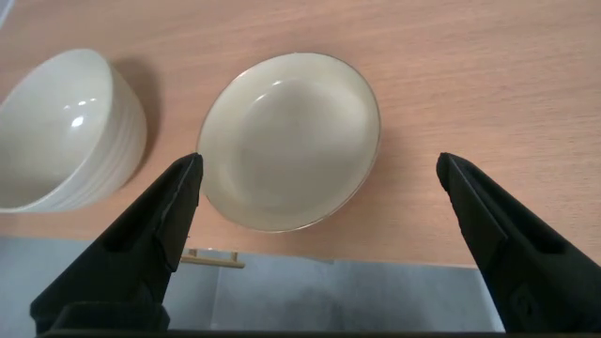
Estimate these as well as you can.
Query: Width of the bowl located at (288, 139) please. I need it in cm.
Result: 15.5 cm.
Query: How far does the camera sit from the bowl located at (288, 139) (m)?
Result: 0.271 m.
